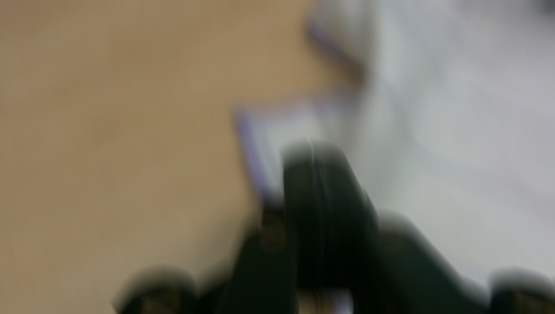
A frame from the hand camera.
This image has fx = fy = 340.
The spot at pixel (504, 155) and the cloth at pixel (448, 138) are 2.6 cm apart.
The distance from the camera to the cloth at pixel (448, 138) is 16.6 cm.
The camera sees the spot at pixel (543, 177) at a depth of 15.1 cm.
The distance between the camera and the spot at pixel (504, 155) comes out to 15.7 cm.
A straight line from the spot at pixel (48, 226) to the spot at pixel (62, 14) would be 16.5 cm long.
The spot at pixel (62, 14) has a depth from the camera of 23.8 cm.
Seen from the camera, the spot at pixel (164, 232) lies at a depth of 14.6 cm.
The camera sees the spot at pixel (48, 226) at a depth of 15.0 cm.
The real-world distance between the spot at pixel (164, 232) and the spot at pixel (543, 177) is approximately 17.2 cm.
